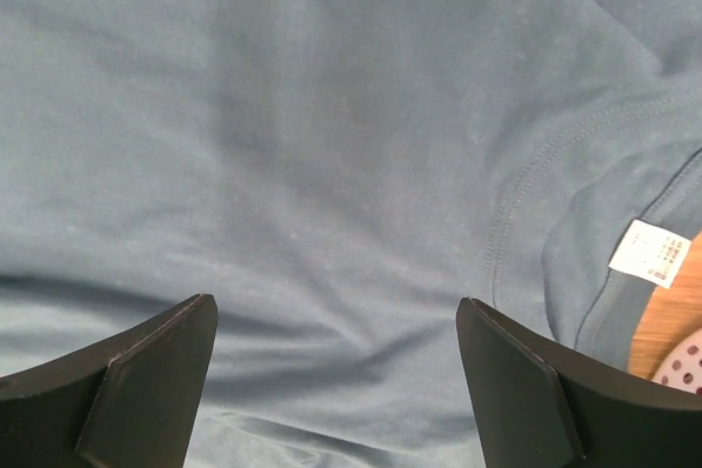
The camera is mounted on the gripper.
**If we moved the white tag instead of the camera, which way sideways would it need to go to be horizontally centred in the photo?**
left

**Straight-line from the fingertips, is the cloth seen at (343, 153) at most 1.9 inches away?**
no

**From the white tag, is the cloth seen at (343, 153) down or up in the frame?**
up

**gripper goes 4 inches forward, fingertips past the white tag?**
yes

